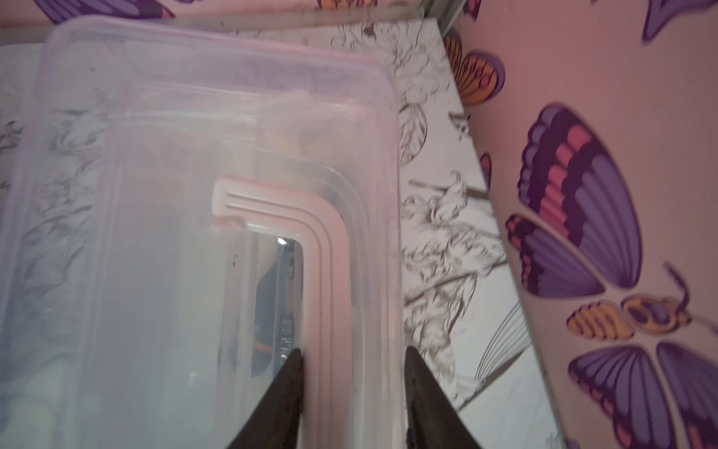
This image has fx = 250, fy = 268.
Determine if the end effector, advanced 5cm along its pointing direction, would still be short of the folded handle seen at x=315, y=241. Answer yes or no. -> no
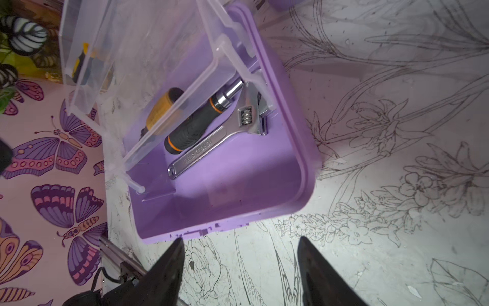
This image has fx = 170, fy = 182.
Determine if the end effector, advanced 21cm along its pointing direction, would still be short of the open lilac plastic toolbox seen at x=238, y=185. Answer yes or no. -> no
